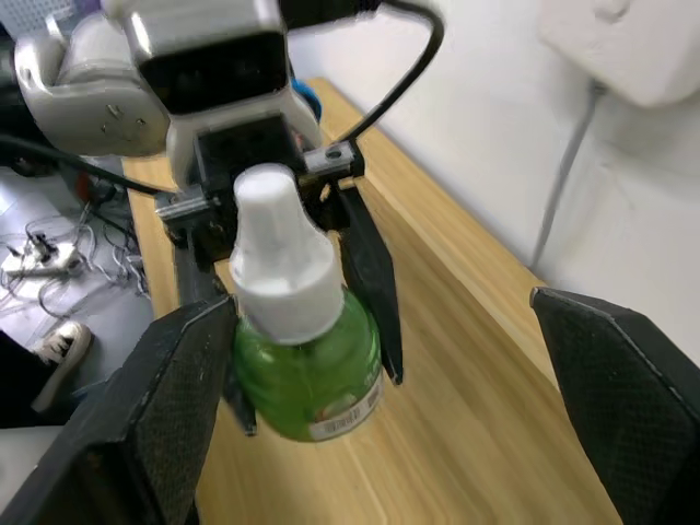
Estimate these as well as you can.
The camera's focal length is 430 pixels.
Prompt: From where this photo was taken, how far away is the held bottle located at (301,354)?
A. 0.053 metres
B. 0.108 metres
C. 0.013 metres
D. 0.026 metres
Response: B

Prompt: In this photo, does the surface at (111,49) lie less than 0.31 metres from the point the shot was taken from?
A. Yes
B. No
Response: A

